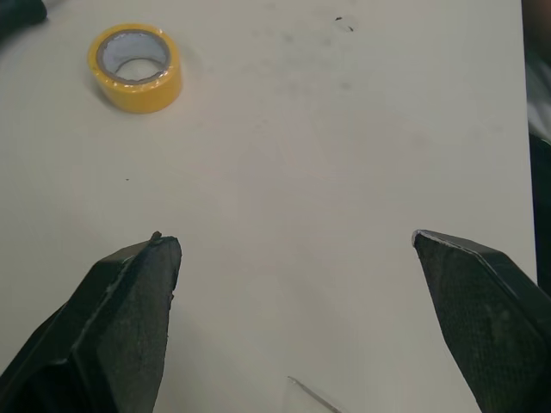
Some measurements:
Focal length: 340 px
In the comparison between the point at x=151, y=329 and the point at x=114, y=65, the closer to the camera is the point at x=151, y=329.
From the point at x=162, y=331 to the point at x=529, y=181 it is 22.0 cm.
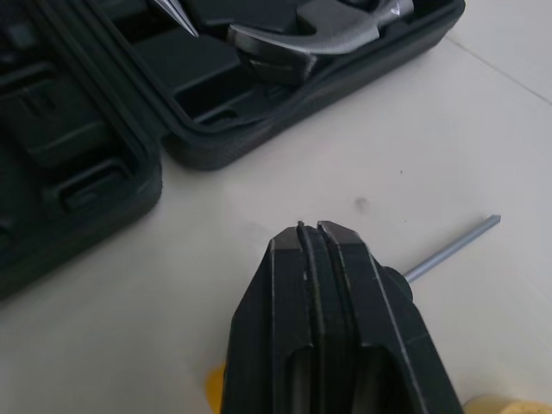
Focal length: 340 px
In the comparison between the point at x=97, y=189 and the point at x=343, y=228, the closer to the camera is the point at x=343, y=228.
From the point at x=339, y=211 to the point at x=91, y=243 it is 10.5 cm.
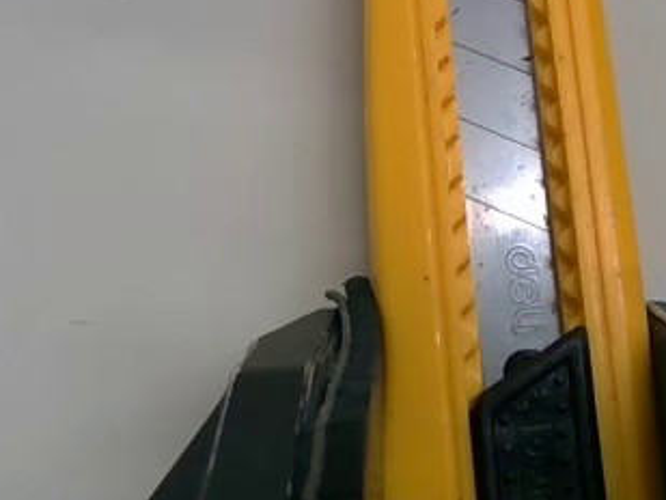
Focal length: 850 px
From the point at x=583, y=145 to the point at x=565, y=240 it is 1.2 cm.
